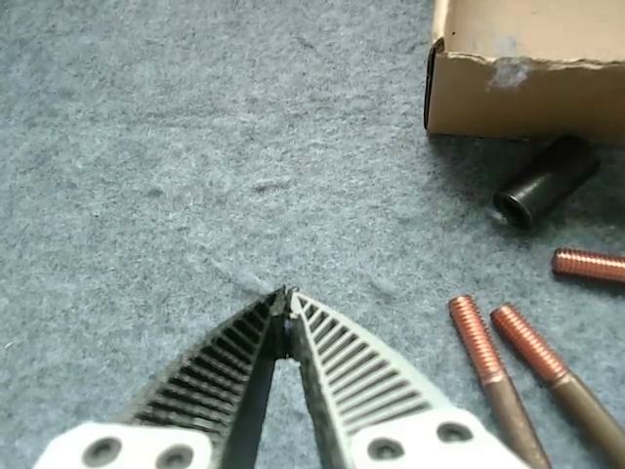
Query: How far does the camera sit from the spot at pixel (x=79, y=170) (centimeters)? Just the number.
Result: 21.8
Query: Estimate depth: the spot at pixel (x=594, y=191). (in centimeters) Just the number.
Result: 16.6
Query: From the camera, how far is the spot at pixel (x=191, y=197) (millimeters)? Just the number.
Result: 200
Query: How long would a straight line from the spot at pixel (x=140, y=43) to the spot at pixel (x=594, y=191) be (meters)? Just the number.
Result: 0.228
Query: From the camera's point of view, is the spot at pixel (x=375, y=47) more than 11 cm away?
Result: yep
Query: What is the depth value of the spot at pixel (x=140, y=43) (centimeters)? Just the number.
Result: 23.7
